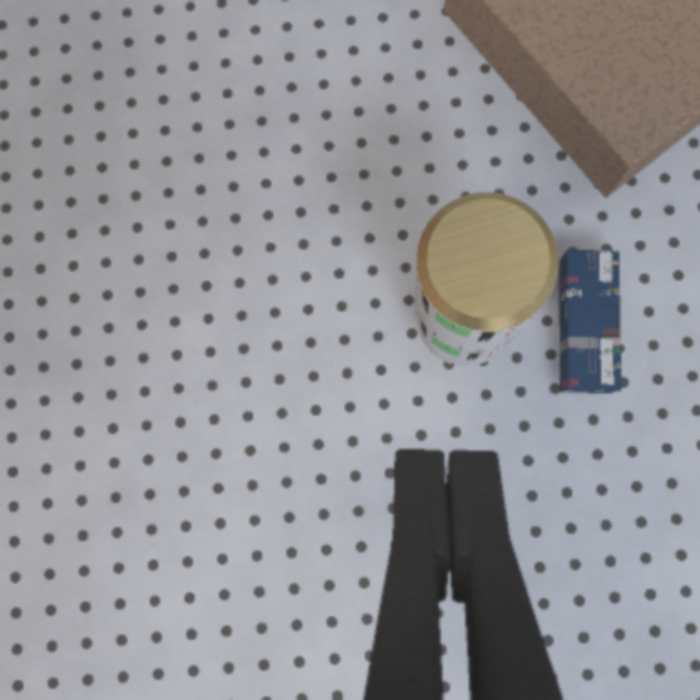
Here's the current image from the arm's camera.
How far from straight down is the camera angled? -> 9 deg.
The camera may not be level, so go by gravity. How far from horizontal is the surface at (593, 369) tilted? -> 0 deg.
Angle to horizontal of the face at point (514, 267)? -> 0 deg.
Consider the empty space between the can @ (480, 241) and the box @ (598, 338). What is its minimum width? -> 2.4 centimetres.
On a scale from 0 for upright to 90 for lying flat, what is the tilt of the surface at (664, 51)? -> 90 deg.
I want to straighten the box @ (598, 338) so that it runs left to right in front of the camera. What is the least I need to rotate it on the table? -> 88 deg.
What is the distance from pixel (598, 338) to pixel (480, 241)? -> 13.2 centimetres.
